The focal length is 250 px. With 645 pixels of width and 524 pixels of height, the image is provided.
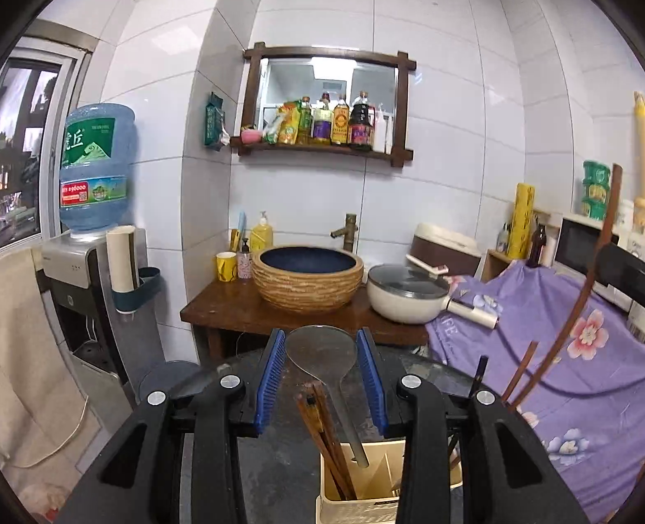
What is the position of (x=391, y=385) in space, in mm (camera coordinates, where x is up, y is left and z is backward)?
(-41, -23, -76)

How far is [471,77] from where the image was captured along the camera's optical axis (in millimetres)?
850

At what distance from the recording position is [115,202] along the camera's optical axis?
56.1 cm

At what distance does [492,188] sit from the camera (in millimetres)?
1016

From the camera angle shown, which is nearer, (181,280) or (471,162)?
(181,280)

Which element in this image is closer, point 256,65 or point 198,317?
point 198,317

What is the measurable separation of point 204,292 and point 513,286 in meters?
1.216

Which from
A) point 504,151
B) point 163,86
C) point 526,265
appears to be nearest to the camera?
point 163,86

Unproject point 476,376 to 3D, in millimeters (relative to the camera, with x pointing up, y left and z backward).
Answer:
(-108, -147, -190)

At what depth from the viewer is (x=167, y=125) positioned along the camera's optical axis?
606 mm

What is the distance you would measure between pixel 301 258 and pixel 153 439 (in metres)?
0.969

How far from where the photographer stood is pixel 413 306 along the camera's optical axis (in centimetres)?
70.2

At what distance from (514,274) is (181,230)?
1265mm

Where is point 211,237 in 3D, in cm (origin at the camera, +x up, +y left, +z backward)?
(9.8, 43.7, -92.5)

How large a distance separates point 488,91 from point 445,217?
2.486 feet

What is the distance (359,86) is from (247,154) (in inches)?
23.11

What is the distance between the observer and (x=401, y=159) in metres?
0.961

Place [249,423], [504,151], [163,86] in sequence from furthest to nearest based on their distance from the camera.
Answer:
[504,151] → [163,86] → [249,423]

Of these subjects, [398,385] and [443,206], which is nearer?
[398,385]

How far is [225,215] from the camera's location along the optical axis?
1.043 m

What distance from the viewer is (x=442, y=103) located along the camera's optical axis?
914mm

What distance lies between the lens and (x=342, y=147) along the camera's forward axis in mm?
920

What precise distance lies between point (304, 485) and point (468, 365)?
0.605 metres
